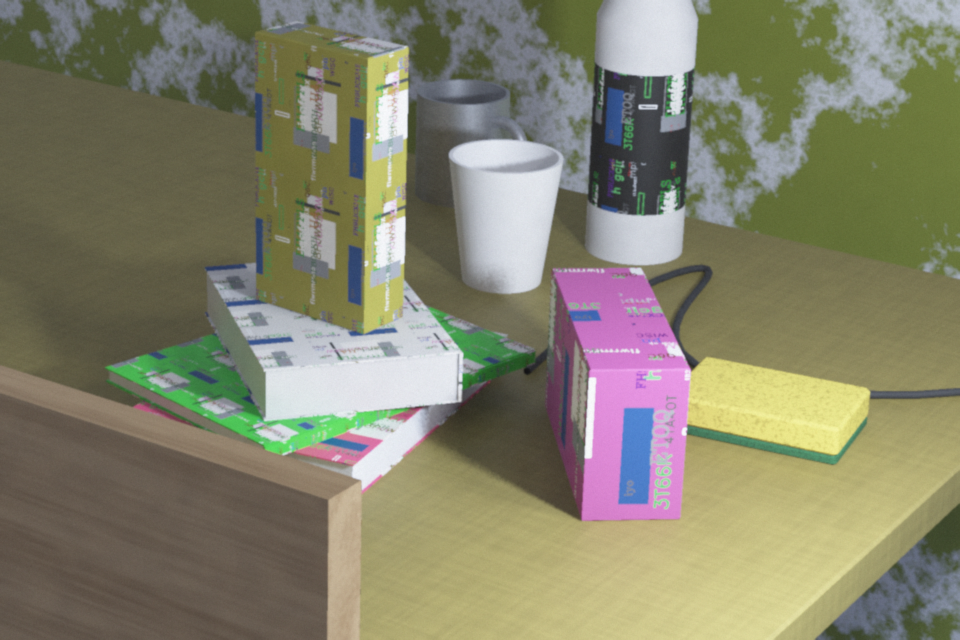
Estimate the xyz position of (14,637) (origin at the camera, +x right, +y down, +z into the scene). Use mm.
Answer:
(-187, 127, 922)

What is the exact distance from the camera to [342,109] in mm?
1391

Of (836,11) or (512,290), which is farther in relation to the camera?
(836,11)

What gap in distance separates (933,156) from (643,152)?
0.472 metres

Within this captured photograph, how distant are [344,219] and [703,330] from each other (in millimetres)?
340

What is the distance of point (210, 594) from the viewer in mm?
852

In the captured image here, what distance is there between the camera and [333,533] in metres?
0.814

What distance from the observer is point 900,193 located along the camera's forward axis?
213.2 centimetres

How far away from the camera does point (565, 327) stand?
4.631 feet

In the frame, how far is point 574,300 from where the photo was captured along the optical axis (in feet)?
4.658

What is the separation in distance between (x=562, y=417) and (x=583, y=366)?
94 millimetres

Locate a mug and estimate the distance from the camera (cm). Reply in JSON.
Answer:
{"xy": [454, 125], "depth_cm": 185.3}

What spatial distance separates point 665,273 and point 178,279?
36.5cm

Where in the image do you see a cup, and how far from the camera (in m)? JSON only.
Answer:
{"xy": [504, 211], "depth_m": 1.666}

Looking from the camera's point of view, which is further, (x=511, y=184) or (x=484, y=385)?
(x=511, y=184)

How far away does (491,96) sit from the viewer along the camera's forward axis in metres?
1.910

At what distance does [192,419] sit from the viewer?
1.406 metres

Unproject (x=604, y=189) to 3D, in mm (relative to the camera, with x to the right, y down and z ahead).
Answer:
(95, -100, 1755)

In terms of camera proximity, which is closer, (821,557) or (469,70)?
(821,557)
